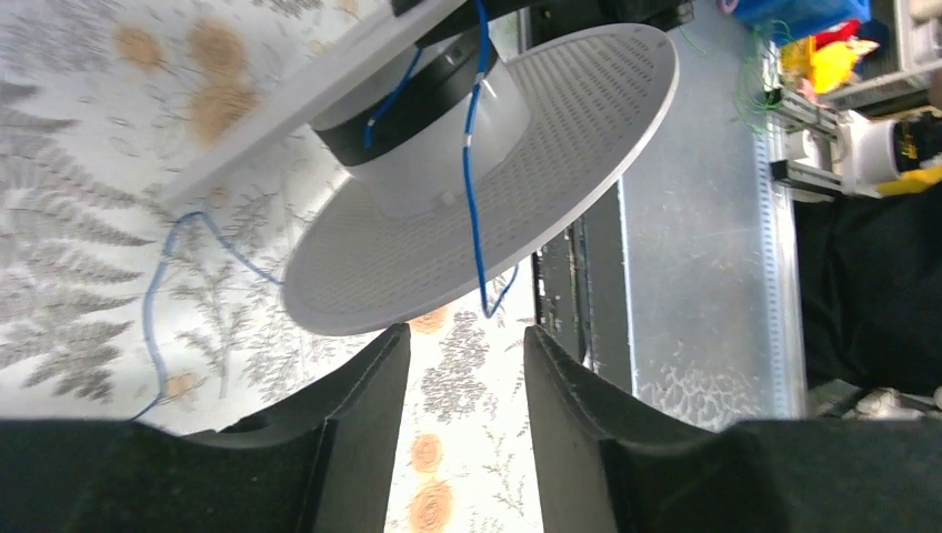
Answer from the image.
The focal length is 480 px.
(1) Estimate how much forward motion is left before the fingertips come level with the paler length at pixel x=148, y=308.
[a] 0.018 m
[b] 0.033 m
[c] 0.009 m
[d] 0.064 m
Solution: d
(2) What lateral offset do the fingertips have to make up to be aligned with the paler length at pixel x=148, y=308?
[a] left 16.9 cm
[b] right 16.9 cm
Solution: a
